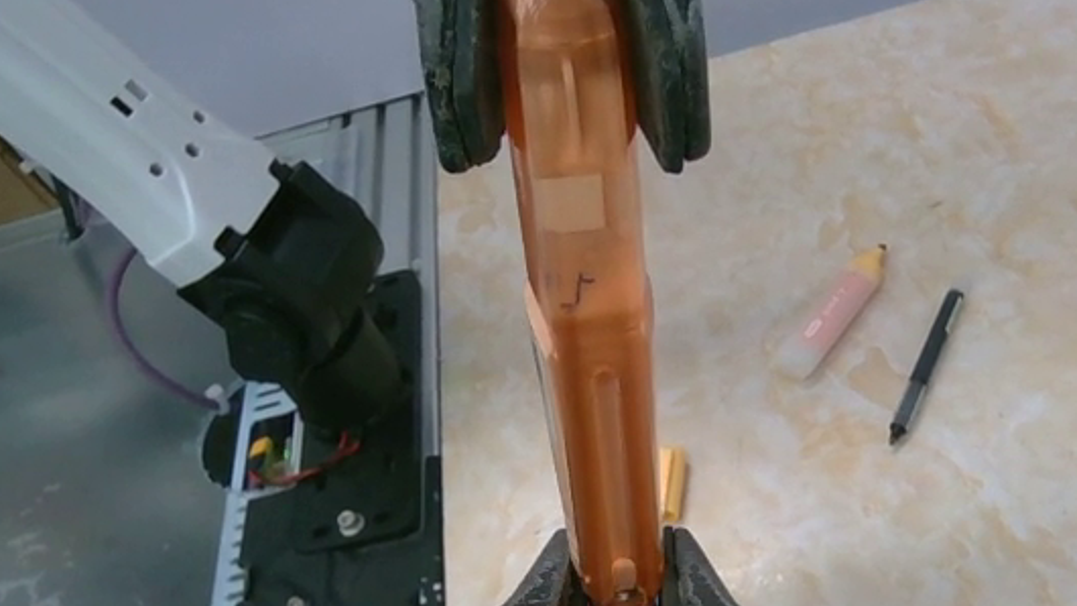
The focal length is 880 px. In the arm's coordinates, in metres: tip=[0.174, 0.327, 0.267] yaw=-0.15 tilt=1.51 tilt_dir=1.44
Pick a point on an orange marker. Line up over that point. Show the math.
Orange marker: pixel (580, 281)
Where the gripper would land: (629, 550)
Error right in the image ≈ 0.008 m, after correcting for the viewing angle (in raw pixels, the point is left of the landing spot)
Error up in the image ≈ -0.004 m
Image right, in the arm's axes = (cos(yaw), sin(yaw)) = (cos(-0.15), sin(-0.15)) = (0.989, -0.149)
Image up, in the arm's axes = (-sin(yaw), cos(yaw)) = (0.149, 0.989)
Move = error right × image right + error up × image up = 0.008 × (0.989, -0.149) + (-0.004) × (0.149, 0.989) = (0.007, -0.005) m
Target = tip + move = (0.174, 0.327) + (0.007, -0.005) = (0.181, 0.322) m
Distance to move = √(0.007² + (-0.005)²) = 0.009 m
Lined up already (within 0.02 m)? 0.009 < 0.02, so yes
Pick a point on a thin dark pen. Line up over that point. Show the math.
Thin dark pen: pixel (925, 367)
Where the gripper would land: (629, 550)
Error right in the image ≈ 0.108 m
Error up in the image ≈ 0.227 m
Image right, in the arm's axes = (cos(yaw), sin(yaw)) = (cos(-0.15), sin(-0.15)) = (0.989, -0.149)
Image up, in the arm's axes = (-sin(yaw), cos(yaw)) = (0.149, 0.989)
Move = error right × image right + error up × image up = 0.108 × (0.989, -0.149) + 0.227 × (0.149, 0.989) = (0.141, 0.208) m
Target = tip + move = (0.174, 0.327) + (0.141, 0.208) = (0.315, 0.535) m
Distance to move = √(0.141² + 0.208²) = 0.251 m
Lined up already (within 0.02 m)? 0.251 ≥ 0.02, so no
